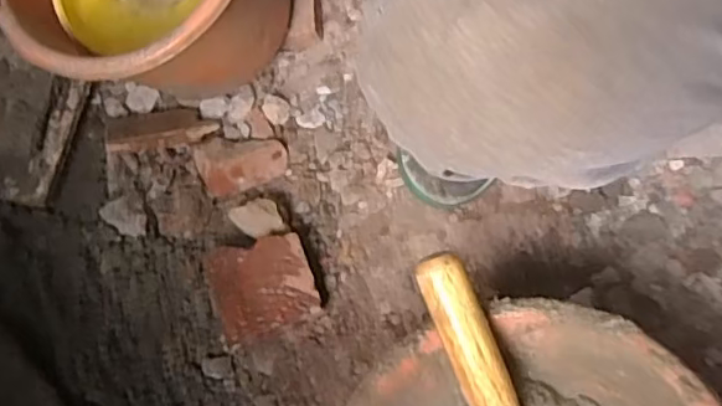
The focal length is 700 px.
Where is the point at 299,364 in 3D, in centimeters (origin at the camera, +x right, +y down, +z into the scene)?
(-5.6, 14.2, 63.6)

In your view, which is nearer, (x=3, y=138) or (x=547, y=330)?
(x=547, y=330)

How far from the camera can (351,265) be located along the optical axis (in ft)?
2.175

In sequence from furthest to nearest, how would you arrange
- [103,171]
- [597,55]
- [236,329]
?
[103,171] > [236,329] > [597,55]

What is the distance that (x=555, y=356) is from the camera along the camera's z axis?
1.621 feet

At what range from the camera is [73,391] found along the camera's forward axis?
59.4 cm

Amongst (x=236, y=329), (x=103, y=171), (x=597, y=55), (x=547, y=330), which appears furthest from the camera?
(x=103, y=171)

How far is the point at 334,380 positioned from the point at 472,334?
0.678 ft

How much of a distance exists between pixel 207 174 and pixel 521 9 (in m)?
0.466

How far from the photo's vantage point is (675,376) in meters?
0.420

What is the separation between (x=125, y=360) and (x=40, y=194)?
17.8 cm

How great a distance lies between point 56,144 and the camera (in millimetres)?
664

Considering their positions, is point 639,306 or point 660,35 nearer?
point 660,35

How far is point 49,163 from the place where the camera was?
657mm

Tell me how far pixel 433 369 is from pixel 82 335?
319mm

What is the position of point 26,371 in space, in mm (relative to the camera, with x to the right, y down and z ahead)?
(-287, 144, 596)

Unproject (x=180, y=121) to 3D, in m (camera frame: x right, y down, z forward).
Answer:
(-0.182, -0.082, 0.688)

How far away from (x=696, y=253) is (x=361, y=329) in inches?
11.75

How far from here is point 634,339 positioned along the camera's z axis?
17.42 inches

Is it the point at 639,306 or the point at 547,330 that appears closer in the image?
the point at 547,330

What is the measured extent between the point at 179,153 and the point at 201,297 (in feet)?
0.482

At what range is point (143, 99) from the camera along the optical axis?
27.96 inches

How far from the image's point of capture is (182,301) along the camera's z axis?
656mm
